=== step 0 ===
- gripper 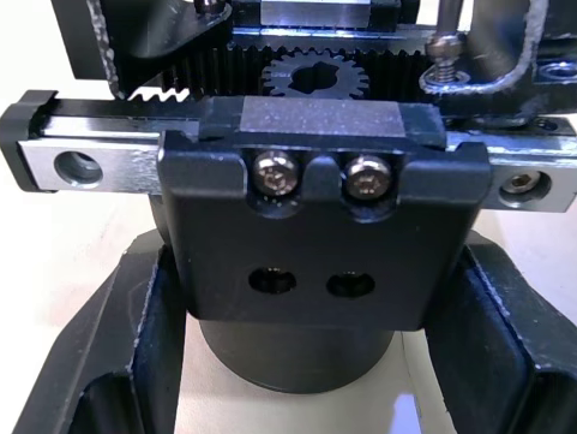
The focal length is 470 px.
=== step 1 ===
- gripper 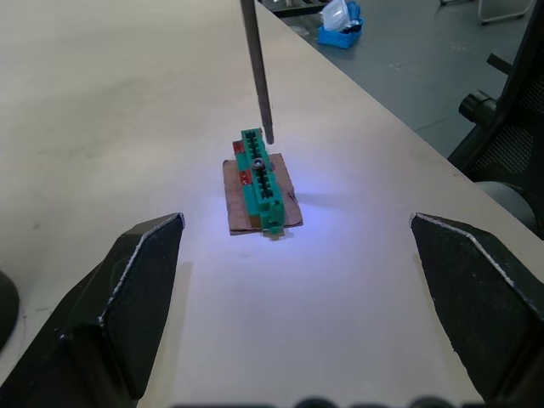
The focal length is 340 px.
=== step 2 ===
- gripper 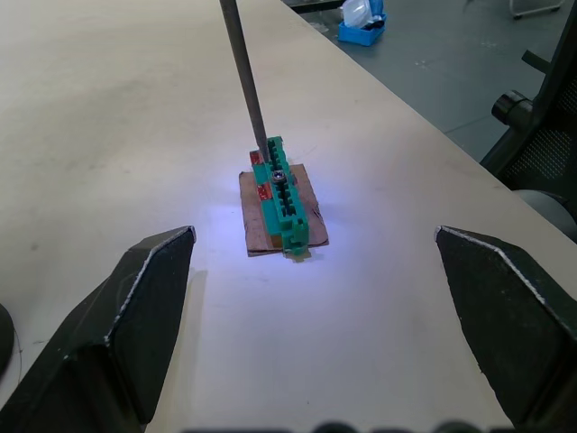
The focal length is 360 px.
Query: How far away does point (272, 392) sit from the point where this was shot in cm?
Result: 9.3 cm
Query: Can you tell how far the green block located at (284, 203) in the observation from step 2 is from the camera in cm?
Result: 11.9 cm
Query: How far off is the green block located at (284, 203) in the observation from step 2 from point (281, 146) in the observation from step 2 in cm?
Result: 2.7 cm
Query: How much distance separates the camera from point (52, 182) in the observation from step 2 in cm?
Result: 15.1 cm
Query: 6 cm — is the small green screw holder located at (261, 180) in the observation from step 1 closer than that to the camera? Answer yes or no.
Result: no
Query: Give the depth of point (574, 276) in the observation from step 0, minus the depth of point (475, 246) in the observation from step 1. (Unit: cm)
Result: 5.3 cm
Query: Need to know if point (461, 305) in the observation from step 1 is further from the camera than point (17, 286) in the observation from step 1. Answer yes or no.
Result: no
